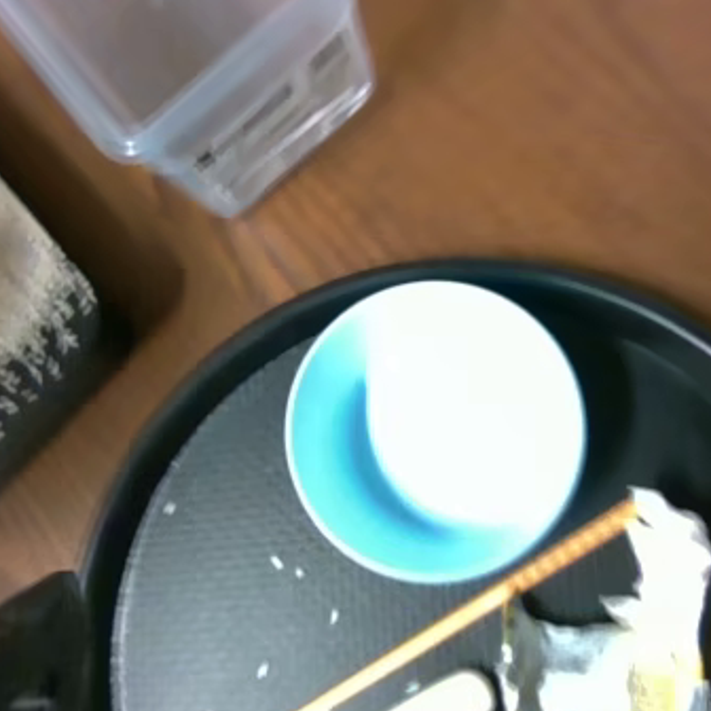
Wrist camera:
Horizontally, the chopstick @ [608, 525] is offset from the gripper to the right.
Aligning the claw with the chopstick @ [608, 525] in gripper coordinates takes 92 millimeters right and 112 millimeters down.
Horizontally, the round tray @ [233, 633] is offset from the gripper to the left.
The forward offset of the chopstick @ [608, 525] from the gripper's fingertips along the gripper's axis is 174 millimeters.
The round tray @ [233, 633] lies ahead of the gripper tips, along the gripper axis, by 174 millimeters.
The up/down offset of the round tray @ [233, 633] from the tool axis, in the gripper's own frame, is 176 millimeters down.
